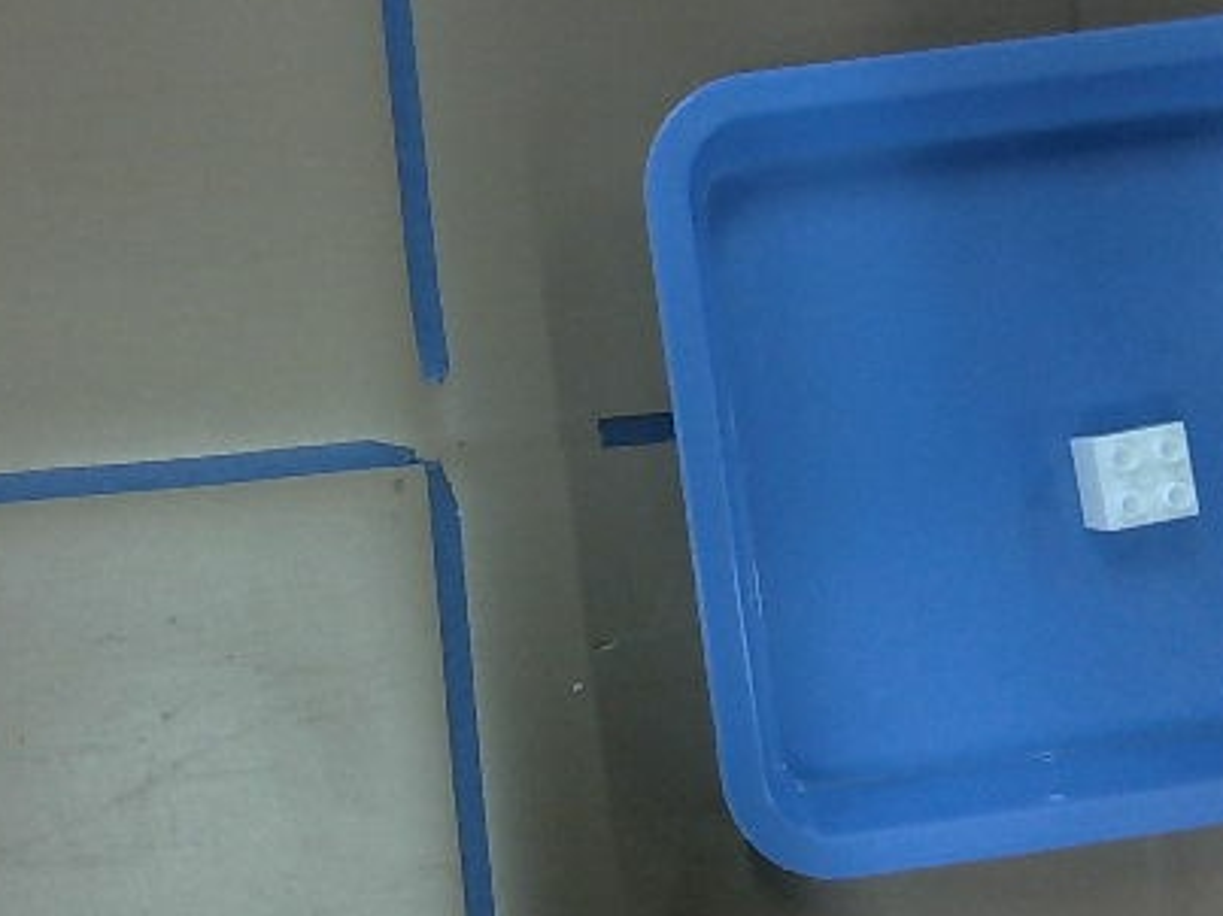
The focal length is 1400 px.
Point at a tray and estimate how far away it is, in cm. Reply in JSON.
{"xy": [954, 262], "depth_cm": 49.2}
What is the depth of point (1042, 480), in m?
0.49
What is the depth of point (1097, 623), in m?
0.49
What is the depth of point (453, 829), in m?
0.49
